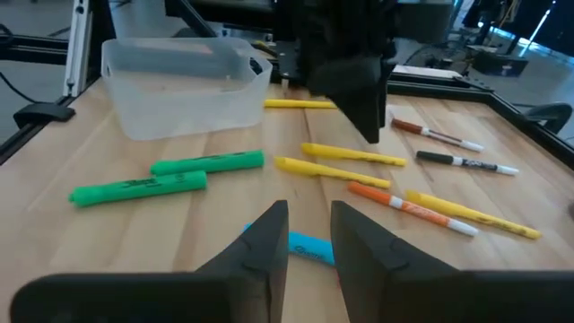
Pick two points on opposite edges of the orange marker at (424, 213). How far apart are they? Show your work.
Actual size ≈ 13.6 cm
Endpoints: (348, 185), (477, 233)
Size in pixels = √((477 - 348)² + (233 - 185)²) = 138 px
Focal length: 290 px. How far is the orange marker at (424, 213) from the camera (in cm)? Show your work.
Depth = focal length × actual size / size in pixels = 290 × 13.6 / 138 = 28.6 cm
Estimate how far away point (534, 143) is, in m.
0.471
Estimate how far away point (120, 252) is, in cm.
23.3
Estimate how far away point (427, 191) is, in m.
0.341
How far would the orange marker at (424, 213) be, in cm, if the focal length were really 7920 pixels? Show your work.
Depth = focal length × actual size / size in pixels = 7920 × 13.6 / 138 = 780.5 cm
